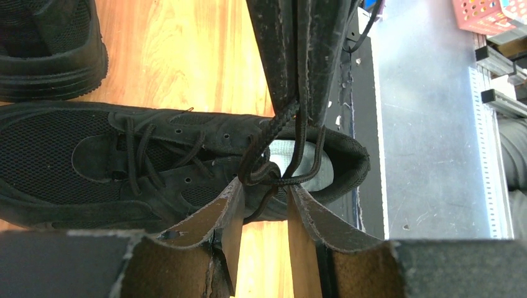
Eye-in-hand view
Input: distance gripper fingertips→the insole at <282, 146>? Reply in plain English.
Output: It measures 9.0 cm.
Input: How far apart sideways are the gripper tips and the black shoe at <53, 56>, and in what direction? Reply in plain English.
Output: Best guess: 12.8 cm left.
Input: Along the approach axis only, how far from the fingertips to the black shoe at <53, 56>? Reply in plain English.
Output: I'd say 6.5 cm.
